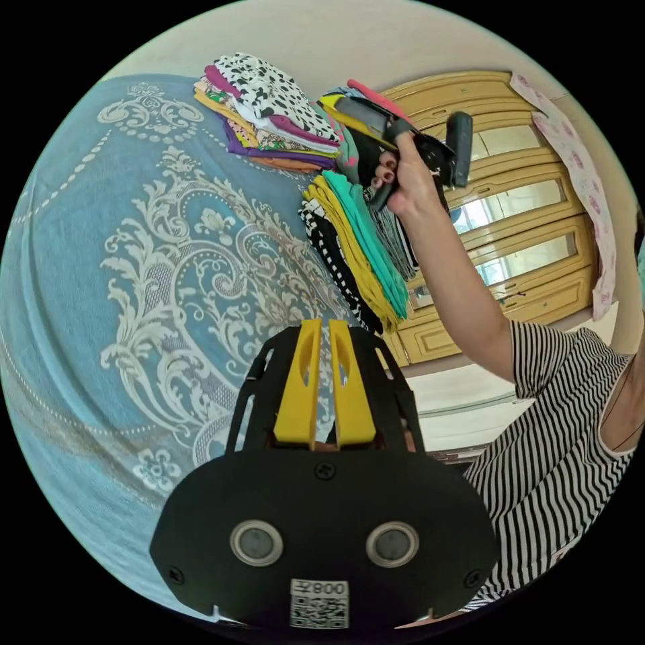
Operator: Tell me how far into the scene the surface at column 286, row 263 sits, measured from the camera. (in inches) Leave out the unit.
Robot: 17.1
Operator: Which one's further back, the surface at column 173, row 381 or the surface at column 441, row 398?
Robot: surface at column 441, row 398
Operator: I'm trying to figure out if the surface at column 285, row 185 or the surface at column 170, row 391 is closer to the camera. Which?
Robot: surface at column 170, row 391
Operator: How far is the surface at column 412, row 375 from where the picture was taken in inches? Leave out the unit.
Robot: 87.3
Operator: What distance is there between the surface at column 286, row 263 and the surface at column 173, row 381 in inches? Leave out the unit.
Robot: 13.7
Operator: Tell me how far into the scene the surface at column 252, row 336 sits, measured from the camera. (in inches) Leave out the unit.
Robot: 12.1
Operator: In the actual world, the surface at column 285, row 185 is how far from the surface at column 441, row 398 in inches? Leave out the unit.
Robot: 110.1
